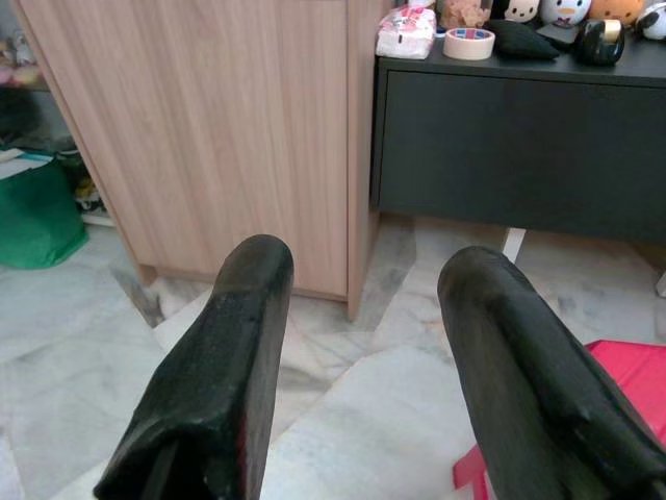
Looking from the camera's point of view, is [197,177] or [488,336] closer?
[488,336]

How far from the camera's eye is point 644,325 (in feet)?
3.316

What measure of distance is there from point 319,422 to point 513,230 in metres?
0.654

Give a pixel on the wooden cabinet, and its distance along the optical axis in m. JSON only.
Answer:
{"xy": [208, 125], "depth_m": 0.753}

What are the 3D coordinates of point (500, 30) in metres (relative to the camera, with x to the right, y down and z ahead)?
(0.318, -0.425, 0.810)

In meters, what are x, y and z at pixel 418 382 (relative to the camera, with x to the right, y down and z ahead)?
(0.179, 0.284, 0.909)

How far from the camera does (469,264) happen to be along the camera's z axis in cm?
9.4

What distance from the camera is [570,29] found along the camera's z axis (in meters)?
0.838

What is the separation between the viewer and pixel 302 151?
2.446 ft

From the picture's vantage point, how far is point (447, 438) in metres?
0.816

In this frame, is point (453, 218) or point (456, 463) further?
point (453, 218)

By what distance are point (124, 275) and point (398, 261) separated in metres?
0.758

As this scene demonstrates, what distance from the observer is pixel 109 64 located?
0.714 meters

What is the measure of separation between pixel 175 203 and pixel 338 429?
57.5 cm

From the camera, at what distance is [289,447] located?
31.77 inches

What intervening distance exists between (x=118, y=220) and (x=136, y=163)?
19.3cm

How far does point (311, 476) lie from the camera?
76.6cm

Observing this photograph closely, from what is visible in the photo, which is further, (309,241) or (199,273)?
(199,273)
